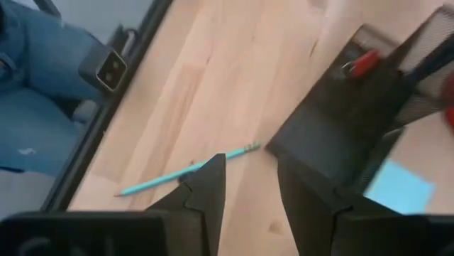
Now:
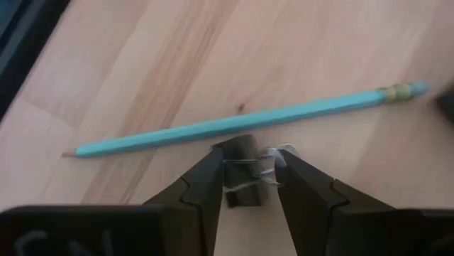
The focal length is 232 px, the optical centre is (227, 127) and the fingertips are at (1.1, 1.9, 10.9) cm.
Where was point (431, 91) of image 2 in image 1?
[264, 143]
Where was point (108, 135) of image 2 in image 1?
[134, 183]
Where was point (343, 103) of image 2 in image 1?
[232, 153]
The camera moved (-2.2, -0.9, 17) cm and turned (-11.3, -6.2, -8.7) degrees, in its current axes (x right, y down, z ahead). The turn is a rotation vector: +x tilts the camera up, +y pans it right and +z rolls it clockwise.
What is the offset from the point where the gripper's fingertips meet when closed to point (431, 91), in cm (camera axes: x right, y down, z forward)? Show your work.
Match in image 1: (264, 143)
Lens distortion: small
Without the rotation = (264, 143) rotated by (11.3, 6.2, 8.7) degrees = (291, 105)
Parallax in x = 291 - 431 = -140 px
Pixels from centre = 291 - 227 = 64 px
Depth = (focal length * move right - pixels from centre * move ahead) / parallax = (232 * (-2.2) - 64 * 17) / (-140) = (-510.4 - 1088) / (-140) = -1598.4 / (-140) = 11.4 cm
Right of the camera ~ 10.2 cm
Down from the camera ~ -1.8 cm
Offset = (right, down, depth) - fingertips = (10.2, -1.8, 11.4) - (1.1, 1.9, 10.9) = (9.1, -3.7, 0.5) cm
Would the fingertips close on that exact spot? no
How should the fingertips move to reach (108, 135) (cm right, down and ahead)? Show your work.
Match in image 1: (134, 183)
Lens distortion: small
Without the rotation = (134, 183) rotated by (11.3, 6.2, 8.7) degrees = (160, 123)
Parallax in x = 160 - 108 = 52 px
Pixels from centre = 160 - 227 = -67 px
Depth = (focal length * move right - pixels from centre * move ahead) / parallax = (232 * (-2.2) - (-67) * 17) / 52 = (-510.4 - (-1139)) / 52 = 628.6 / 52 = 12.1 cm
Right of the camera = (x - centre x) * depth / focal length = (108 - 227) * 12.1 / 232 = -6.2 cm
Down from the camera = (y - centre y) * depth / focal length = (135 - 127) * 12.1 / 232 = 0.4 cm
Offset = (right, down, depth) - fingertips = (-6.2, 0.4, 12.1) - (1.1, 1.9, 10.9) = (-7.3, -1.5, 1.2) cm
Would the fingertips close on that exact spot? no
